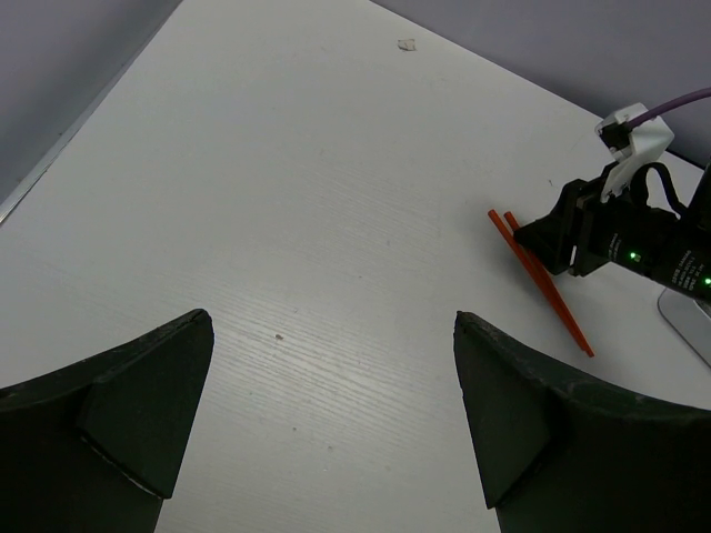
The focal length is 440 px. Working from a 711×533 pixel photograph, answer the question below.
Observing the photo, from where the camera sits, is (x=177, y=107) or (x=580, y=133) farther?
(x=580, y=133)

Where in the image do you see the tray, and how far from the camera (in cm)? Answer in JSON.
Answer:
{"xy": [691, 322], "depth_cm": 50.8}

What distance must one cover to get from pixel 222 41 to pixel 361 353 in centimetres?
39.2

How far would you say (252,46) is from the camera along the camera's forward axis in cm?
51.4

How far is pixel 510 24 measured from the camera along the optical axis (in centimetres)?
58.6

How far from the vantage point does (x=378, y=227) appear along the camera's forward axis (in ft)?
1.523

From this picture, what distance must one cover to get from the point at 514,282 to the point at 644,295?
18.7 centimetres

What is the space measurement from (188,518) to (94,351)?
0.149m

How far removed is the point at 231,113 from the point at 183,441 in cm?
41.6

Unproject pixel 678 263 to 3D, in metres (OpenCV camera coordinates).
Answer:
(0.269, -0.006, 0.350)

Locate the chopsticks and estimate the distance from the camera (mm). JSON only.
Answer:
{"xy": [547, 289], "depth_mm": 489}

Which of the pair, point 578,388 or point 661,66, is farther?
point 661,66

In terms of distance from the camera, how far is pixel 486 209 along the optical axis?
51.4 centimetres

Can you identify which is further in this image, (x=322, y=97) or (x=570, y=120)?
(x=570, y=120)

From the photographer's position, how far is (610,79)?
2.013ft

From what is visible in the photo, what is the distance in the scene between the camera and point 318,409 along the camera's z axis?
37.7cm

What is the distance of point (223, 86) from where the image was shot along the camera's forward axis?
1.577ft

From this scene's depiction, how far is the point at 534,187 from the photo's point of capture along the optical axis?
1.805 feet

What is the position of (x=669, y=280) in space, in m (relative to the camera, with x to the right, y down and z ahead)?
(0.269, 0.008, 0.361)
